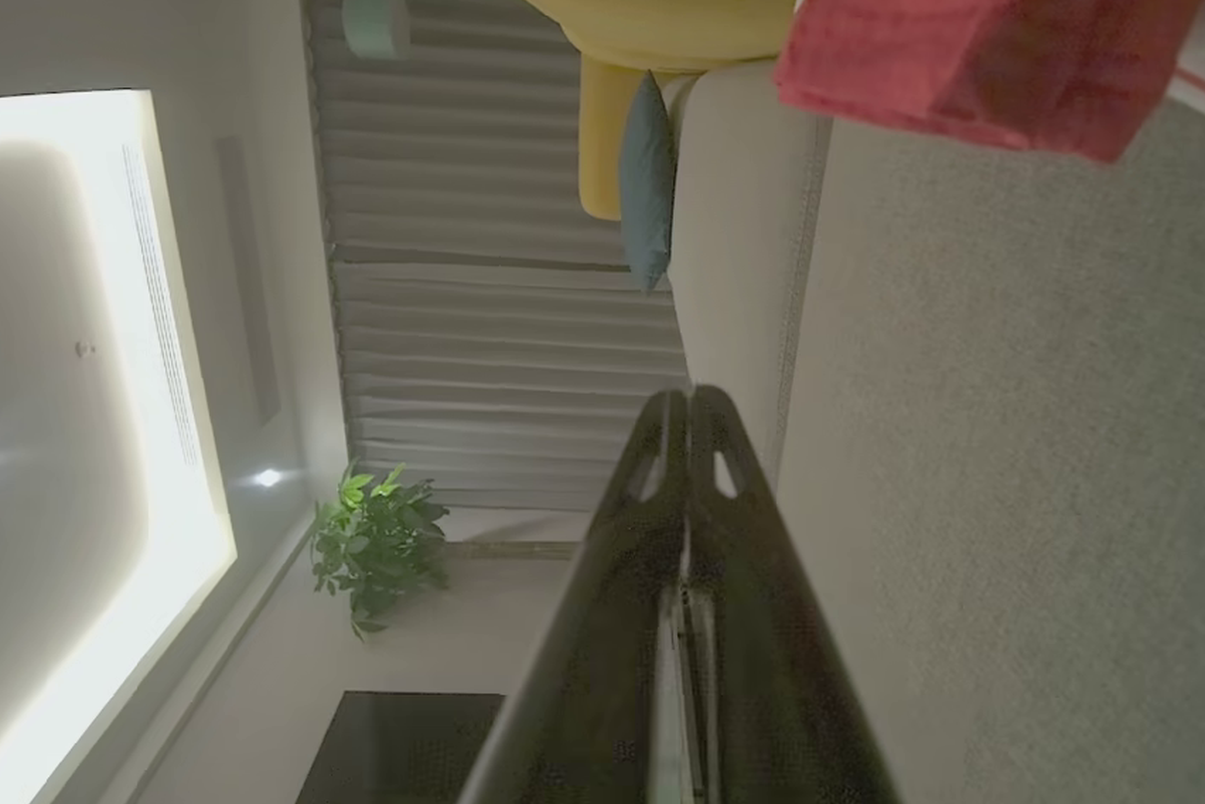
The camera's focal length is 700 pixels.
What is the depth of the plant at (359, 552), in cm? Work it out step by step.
True size ≈ 70.7 cm
Opposite edges: (316, 583), (433, 500)
Apparent size = √((433 - 316)² + (583 - 500)²) = 143 px
Distance from the camera = focal length · true size / apparent size = 700 · 70.7 / 143 = 346.1 cm
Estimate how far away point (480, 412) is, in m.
4.266
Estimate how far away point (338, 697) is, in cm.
304.8
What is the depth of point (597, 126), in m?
2.845
